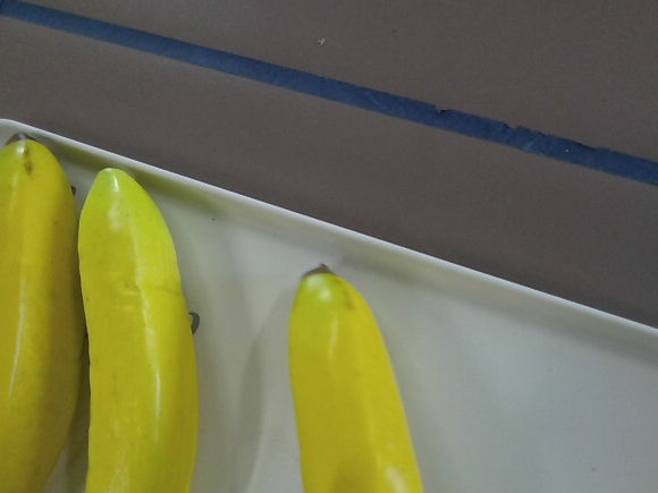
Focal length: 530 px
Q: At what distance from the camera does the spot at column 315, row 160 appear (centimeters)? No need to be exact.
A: 24 cm.
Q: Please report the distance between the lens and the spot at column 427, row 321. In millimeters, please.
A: 219 mm.
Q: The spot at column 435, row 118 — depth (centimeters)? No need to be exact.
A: 23 cm.
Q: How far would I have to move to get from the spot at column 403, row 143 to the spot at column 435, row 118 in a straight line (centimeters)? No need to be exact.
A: 2 cm.
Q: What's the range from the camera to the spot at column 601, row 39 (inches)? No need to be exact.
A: 9 in.
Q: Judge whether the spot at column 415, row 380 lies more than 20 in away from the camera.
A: No.
